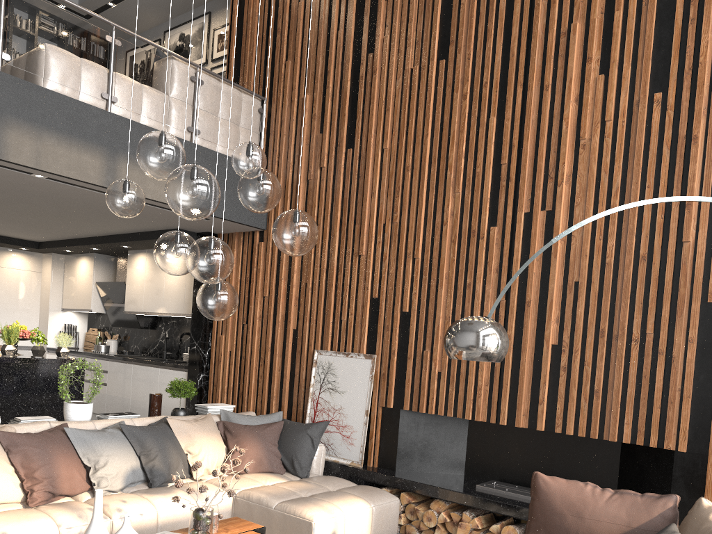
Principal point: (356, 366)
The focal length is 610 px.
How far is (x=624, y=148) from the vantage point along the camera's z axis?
4.15 m

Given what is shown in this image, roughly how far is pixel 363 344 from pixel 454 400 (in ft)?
3.35

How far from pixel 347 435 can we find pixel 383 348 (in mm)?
855

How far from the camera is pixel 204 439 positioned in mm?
4936

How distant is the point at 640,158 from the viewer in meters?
4.06

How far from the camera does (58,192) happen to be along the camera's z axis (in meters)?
5.27

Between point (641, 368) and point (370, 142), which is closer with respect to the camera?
point (641, 368)

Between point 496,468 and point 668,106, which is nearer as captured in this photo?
point 668,106

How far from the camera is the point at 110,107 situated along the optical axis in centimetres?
496

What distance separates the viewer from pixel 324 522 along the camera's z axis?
4.11m

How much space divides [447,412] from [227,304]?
225cm

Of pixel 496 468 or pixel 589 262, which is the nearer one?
pixel 589 262

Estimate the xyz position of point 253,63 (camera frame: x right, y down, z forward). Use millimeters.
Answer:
(-1090, -3215, 6468)

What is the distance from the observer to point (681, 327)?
3898 millimetres

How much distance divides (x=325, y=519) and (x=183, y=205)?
2387 mm

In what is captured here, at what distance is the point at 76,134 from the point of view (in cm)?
470

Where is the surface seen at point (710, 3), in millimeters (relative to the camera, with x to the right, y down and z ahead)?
(2220, -2270, 3807)

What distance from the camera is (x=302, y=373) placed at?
592cm

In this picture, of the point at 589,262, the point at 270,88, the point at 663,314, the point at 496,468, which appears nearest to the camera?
the point at 663,314

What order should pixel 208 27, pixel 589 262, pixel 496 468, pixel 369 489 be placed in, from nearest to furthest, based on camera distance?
pixel 589 262
pixel 369 489
pixel 496 468
pixel 208 27

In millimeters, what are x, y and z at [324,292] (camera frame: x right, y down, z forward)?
(-302, -703, 5805)

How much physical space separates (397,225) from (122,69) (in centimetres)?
261

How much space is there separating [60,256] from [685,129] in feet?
27.3
